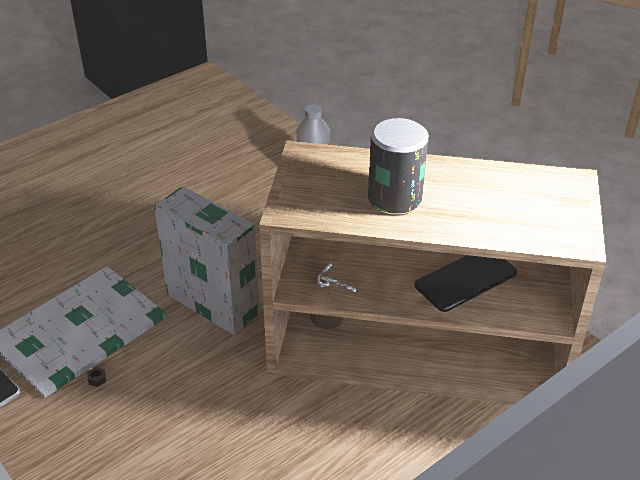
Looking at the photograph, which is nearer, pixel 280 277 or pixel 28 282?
pixel 280 277

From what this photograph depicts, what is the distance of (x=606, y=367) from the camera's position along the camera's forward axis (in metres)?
0.810

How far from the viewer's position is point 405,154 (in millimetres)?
1177

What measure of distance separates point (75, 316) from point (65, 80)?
189.6 cm

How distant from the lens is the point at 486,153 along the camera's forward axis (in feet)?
9.513

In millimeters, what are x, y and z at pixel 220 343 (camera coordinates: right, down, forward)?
(-158, 164, 1477)

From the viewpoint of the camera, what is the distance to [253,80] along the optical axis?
321.4cm

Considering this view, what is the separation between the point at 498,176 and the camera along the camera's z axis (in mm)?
1311

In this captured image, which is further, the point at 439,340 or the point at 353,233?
the point at 439,340

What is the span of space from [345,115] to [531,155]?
0.613 m

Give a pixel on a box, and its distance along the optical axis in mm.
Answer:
[209, 258], 1411 mm

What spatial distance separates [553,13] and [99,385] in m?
2.723

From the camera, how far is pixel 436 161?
133.7cm

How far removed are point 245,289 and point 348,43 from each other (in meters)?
2.116

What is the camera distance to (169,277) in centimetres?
152.2

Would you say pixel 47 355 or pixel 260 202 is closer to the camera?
pixel 47 355

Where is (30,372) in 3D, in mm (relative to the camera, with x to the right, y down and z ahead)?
(-440, 201, 1417)

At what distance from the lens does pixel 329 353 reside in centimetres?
144.4
